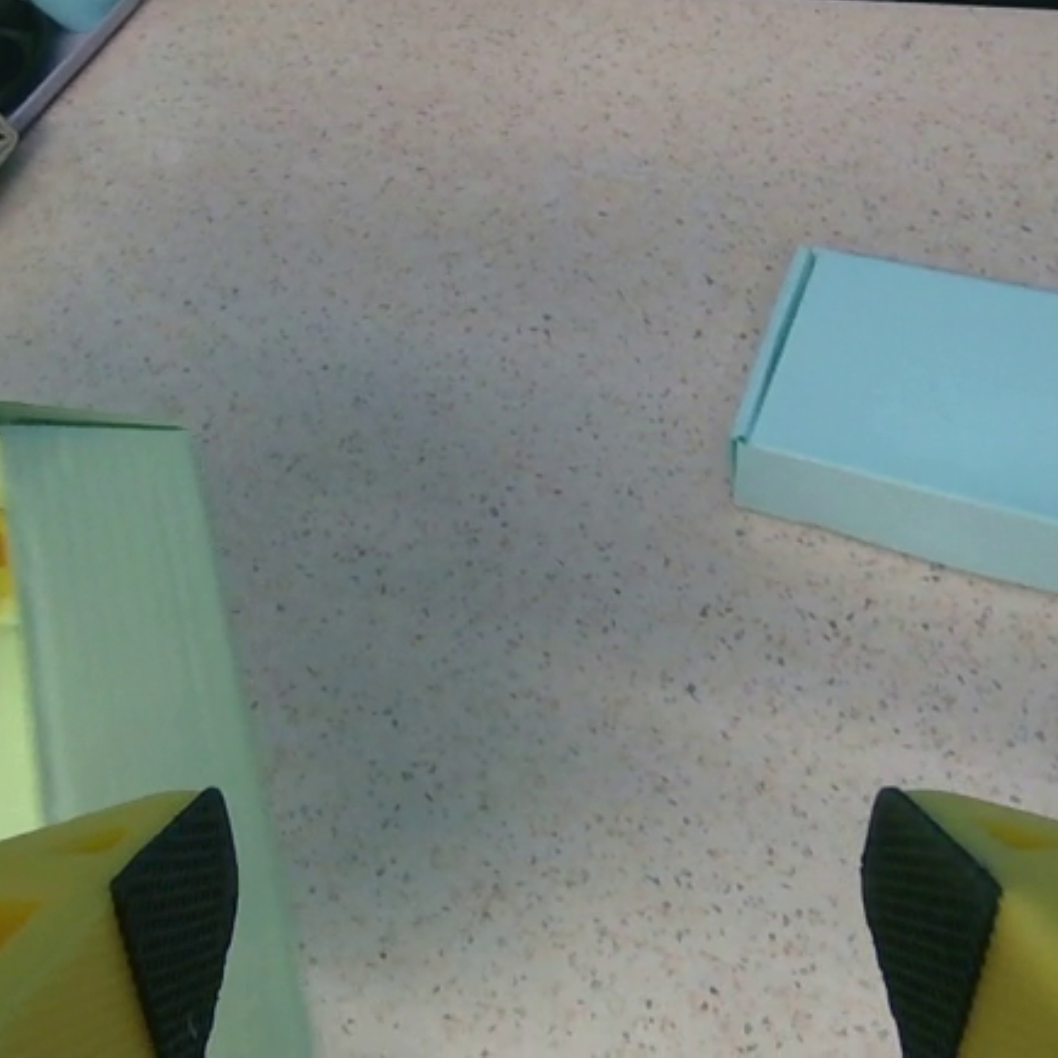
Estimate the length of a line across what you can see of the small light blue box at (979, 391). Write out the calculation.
Actual size ~ 11.2 cm
Edge pixels: (947, 562), (1000, 282)
Apparent size = sqrt((1000 - 947)**2 + (562 - 282)**2) = 285 px
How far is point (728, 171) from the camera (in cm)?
48.4
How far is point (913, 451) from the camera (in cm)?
34.1
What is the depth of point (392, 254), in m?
0.493
